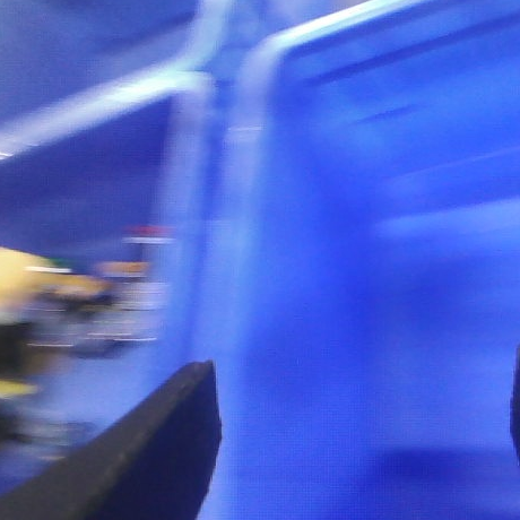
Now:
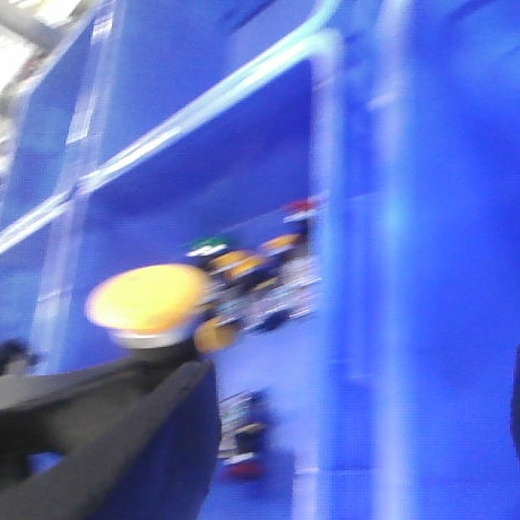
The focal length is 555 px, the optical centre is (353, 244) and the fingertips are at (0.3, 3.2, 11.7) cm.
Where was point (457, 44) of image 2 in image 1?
[308, 107]
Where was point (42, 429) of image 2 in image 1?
out of view
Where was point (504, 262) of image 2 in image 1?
[337, 296]
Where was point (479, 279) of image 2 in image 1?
[314, 307]
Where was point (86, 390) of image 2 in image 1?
out of view
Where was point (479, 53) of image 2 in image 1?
[327, 119]
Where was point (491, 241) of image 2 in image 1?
[326, 276]
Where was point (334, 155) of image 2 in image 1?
[192, 182]
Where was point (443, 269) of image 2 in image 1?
[282, 292]
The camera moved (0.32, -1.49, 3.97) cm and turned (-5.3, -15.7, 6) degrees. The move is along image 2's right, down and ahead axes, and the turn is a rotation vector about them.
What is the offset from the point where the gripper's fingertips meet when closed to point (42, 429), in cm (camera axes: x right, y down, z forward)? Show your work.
Same point in image 1: out of view, so can't triangulate
Depth by eye ≈ 22.2 cm
Right of the camera ≈ -12.3 cm
Down from the camera ≈ 7.3 cm
Offset = (right, down, depth) - fingertips = (-12.3, 7.3, 22.2) - (0.3, 3.2, 11.7) = (-12.6, 4.1, 10.5) cm
Would the fingertips close on that exact spot? no
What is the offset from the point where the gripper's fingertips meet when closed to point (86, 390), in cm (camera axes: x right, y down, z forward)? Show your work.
Same point in image 1: out of view, so can't triangulate
Depth by eye ≈ 21.5 cm
Right of the camera ≈ -10.2 cm
Down from the camera ≈ 5.6 cm
Offset = (right, down, depth) - fingertips = (-10.2, 5.6, 21.5) - (0.3, 3.2, 11.7) = (-10.5, 2.4, 9.8) cm
Would the fingertips close on that exact spot? no
